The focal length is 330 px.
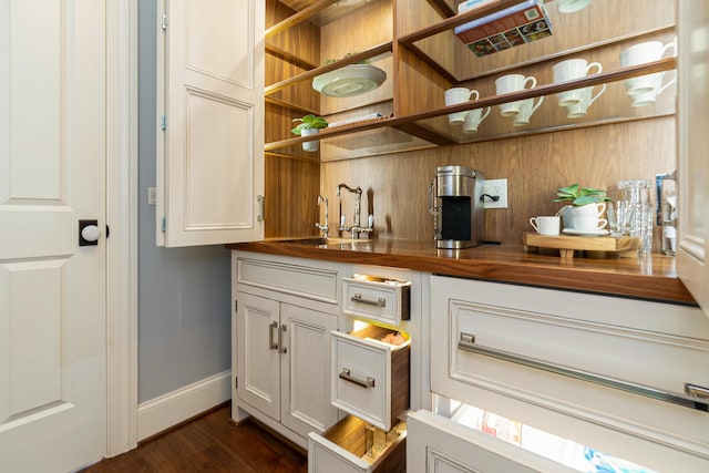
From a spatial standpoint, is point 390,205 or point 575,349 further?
point 390,205

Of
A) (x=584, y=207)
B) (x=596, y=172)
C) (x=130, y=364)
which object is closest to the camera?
(x=584, y=207)

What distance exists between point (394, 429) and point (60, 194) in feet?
5.23

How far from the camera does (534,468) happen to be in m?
0.64

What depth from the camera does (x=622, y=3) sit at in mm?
1209

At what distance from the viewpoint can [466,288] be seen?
35.6 inches

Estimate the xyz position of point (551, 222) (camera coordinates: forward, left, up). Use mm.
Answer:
(1056, -625, 46)

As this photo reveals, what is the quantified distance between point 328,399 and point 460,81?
1.51m

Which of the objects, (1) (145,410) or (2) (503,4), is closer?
(2) (503,4)

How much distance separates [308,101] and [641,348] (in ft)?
6.53

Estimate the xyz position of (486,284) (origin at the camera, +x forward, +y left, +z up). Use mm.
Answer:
(870, -347, -125)

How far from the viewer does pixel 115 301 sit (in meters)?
1.49

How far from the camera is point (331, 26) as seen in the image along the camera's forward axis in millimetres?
2119

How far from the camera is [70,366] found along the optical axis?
1382mm

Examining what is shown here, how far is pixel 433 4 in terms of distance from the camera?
1417 mm

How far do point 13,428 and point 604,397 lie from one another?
6.37 ft

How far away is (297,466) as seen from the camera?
55.5 inches

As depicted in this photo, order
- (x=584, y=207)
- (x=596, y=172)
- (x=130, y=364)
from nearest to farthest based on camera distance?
(x=584, y=207), (x=596, y=172), (x=130, y=364)

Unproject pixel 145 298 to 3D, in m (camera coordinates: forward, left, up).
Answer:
(1.58, 1.00, -0.30)

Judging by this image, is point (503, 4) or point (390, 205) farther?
point (390, 205)

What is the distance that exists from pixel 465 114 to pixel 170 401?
191 centimetres

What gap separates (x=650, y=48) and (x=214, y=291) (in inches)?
79.9

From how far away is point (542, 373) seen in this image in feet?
2.62
